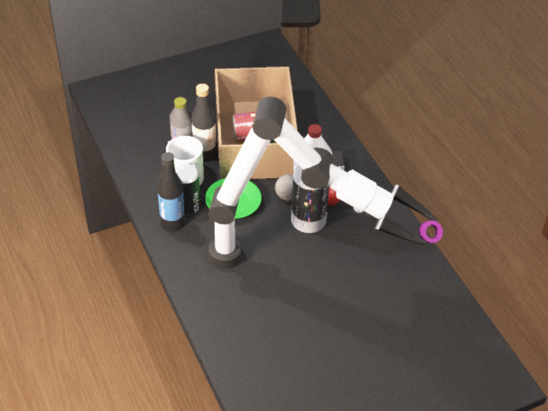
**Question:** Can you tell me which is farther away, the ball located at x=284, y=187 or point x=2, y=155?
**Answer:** Point x=2, y=155.

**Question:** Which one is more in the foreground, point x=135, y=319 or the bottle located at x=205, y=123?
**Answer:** The bottle located at x=205, y=123.

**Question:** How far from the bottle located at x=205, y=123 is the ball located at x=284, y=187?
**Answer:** 0.26m.

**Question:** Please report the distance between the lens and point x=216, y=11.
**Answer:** 2.91m.

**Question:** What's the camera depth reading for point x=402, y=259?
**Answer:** 2.46m.

